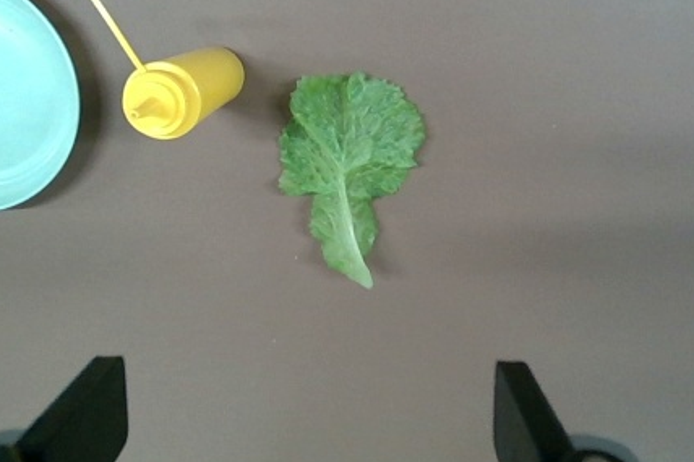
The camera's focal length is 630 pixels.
distance left right from fingers to the green lettuce leaf? In inches, please. 0.5 in to the right
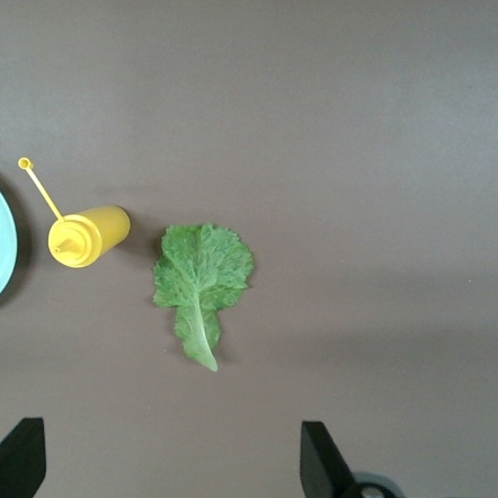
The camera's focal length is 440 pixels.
distance left right from fingers to the green lettuce leaf? In inches, please. 0.3 in to the right
